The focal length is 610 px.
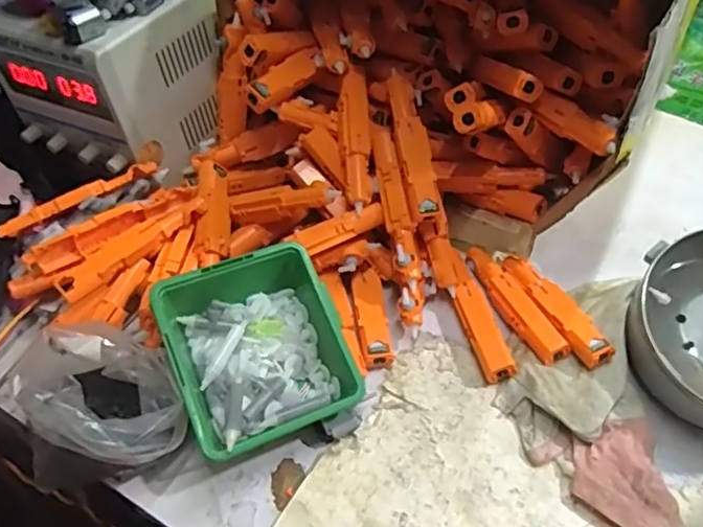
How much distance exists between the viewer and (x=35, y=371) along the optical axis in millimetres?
383

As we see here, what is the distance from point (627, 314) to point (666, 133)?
26.8 cm

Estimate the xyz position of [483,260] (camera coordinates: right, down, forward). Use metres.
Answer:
(0.110, -0.002, 0.500)

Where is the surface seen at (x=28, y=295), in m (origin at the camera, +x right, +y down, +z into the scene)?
(-0.228, 0.023, 0.455)

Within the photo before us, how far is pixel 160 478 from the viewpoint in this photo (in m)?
0.410

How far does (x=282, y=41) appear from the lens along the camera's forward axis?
1.623ft

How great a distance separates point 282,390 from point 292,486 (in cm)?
6.3

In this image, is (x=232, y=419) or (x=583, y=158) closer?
(x=232, y=419)

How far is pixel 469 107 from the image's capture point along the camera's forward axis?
435 millimetres

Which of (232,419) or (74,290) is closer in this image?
(232,419)

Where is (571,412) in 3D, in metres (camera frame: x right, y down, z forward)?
(0.153, 0.103, 0.414)

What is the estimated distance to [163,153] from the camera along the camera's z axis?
19.84 inches

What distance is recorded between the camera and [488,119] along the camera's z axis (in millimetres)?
432

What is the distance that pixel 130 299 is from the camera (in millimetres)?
461

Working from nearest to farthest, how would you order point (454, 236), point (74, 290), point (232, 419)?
1. point (232, 419)
2. point (74, 290)
3. point (454, 236)

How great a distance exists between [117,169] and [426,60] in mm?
258

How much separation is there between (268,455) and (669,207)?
1.389ft

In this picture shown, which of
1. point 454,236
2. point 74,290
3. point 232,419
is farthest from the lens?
point 454,236

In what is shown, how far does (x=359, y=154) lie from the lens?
0.478 m

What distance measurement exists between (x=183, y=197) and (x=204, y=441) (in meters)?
0.199

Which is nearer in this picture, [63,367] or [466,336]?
[63,367]

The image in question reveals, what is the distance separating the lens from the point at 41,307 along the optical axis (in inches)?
18.22
